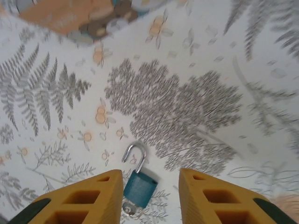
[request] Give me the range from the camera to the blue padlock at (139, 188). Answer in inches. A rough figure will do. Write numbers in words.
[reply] Six inches
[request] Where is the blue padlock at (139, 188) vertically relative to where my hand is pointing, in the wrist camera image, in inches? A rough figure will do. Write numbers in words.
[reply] Two inches down
